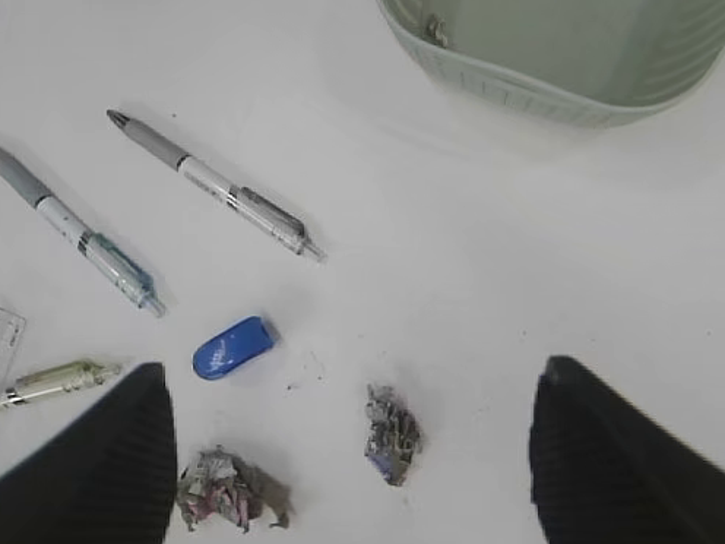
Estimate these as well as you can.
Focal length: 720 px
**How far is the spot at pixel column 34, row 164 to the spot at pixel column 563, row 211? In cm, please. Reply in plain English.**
Somewhere around 30.1 cm.

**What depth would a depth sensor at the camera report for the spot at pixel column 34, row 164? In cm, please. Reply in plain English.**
I'd say 41.7 cm.

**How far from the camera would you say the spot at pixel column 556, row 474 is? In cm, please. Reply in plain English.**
Around 10.9 cm.

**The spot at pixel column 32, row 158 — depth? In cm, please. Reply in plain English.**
41.7 cm or so.

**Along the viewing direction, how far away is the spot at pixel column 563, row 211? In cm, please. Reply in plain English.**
Roughly 37.8 cm from the viewpoint.

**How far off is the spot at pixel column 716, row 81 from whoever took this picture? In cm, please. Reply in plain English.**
Roughly 36.9 cm from the viewpoint.

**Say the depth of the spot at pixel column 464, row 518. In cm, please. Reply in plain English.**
Depth: 38.0 cm.

